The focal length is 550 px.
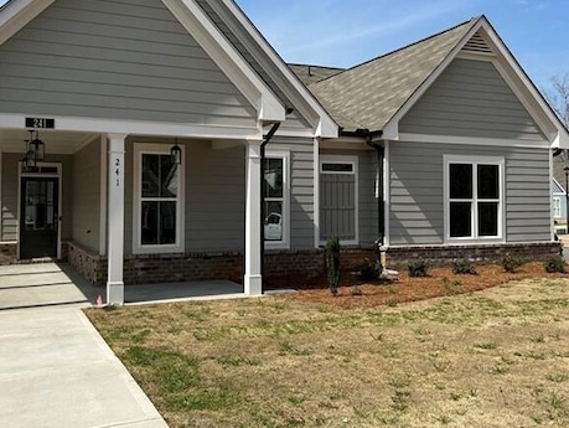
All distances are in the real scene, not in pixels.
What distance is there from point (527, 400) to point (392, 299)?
488 centimetres

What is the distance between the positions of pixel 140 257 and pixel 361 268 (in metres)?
5.04

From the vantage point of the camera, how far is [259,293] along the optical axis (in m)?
10.3

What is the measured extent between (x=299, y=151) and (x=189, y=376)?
7.78 meters

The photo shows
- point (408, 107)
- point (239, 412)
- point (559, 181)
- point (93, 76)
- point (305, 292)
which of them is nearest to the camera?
point (239, 412)

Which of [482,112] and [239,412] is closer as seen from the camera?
[239,412]

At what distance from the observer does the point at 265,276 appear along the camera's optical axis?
40.7ft

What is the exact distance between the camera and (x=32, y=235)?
15.1 meters

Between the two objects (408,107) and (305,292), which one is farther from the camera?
(408,107)

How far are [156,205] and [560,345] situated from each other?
7.60 m

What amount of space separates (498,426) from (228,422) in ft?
7.31

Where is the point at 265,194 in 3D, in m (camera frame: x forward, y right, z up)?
(12.56, -0.43, 0.46)

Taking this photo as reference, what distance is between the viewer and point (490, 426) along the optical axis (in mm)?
4738

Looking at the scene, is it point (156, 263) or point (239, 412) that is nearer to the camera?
point (239, 412)

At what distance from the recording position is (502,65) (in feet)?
48.0

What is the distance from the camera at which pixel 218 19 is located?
40.3 ft

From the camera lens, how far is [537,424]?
4.81m

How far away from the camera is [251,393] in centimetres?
528

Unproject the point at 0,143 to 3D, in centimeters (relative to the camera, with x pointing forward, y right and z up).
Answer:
(1294, -692, 172)

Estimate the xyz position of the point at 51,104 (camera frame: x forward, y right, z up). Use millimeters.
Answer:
(8466, -3713, 1736)

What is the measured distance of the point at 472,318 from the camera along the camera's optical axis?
8907mm

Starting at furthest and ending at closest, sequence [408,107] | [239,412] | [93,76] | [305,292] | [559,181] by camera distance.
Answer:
[559,181] → [408,107] → [305,292] → [93,76] → [239,412]

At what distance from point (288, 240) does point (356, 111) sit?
4.46 meters
